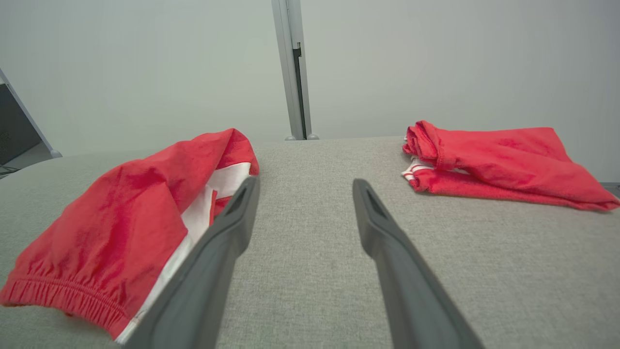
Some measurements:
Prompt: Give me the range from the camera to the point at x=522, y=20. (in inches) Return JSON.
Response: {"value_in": 19.9}

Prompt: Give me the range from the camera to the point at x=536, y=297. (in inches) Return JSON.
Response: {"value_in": 6.5}

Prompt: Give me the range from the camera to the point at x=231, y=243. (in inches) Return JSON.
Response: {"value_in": 3.0}

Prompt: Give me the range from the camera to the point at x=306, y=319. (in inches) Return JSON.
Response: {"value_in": 6.6}

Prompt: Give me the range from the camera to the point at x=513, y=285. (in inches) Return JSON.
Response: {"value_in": 6.8}

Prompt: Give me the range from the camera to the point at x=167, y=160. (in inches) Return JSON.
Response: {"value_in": 7.9}

